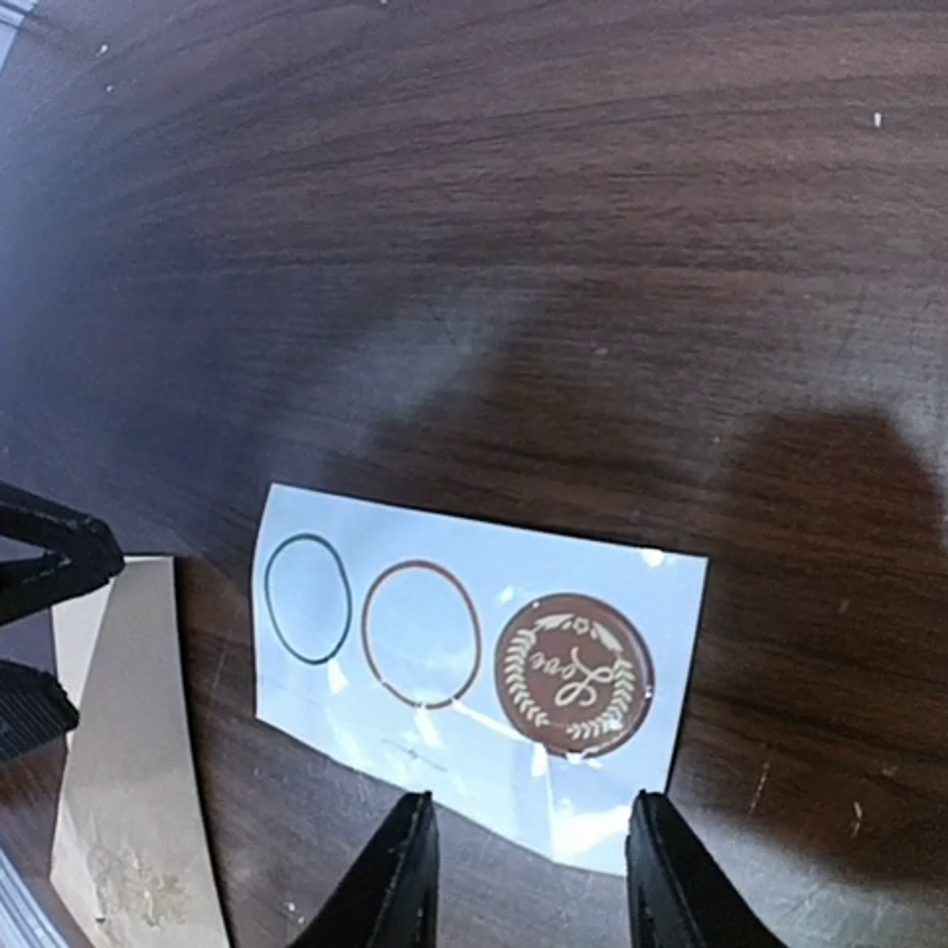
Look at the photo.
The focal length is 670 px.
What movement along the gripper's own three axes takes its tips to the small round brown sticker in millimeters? Right by 8 millimeters; up by 4 millimeters; forward by 37 millimeters.
